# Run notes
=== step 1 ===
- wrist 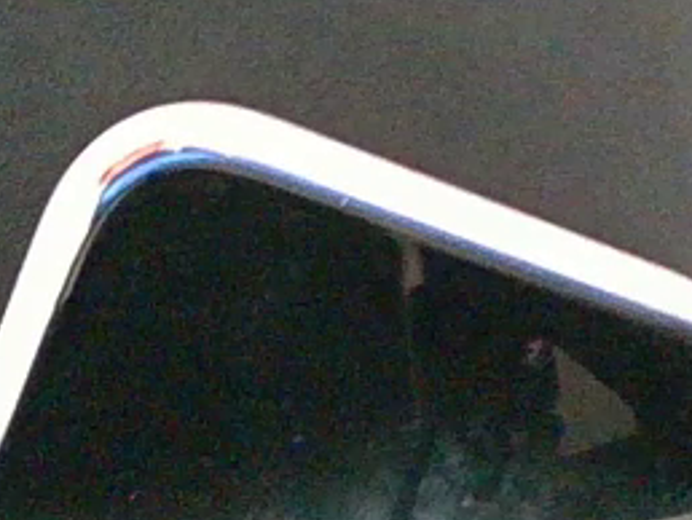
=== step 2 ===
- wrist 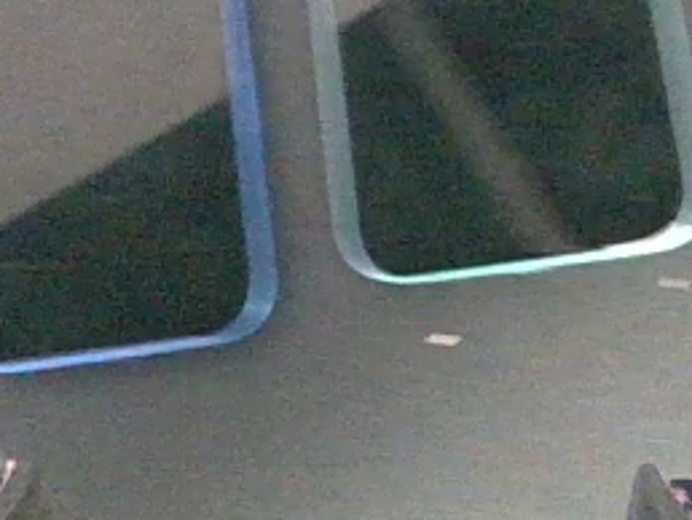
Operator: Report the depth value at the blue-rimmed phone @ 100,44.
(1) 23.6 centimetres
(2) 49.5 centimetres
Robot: 1
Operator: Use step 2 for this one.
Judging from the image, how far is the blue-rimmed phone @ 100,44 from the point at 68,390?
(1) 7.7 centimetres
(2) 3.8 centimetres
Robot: 1
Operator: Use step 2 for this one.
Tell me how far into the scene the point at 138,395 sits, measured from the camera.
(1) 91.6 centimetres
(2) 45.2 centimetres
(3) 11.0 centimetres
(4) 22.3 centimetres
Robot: 4
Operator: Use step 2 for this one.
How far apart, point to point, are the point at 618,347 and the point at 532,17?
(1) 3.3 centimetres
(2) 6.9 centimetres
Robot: 2
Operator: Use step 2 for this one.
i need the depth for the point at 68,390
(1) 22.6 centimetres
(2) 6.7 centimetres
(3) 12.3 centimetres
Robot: 1
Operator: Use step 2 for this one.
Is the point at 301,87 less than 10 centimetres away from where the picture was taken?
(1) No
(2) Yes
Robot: 1
